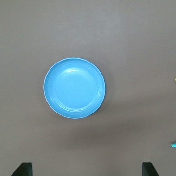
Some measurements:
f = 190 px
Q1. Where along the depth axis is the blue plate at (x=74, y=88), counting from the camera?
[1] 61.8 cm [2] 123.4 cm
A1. 1

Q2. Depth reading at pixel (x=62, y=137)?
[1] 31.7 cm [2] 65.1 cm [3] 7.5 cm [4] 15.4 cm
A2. 2

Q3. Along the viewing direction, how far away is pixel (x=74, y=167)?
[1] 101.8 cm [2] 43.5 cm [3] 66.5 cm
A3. 3

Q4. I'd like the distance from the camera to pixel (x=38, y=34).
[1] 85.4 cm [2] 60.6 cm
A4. 2

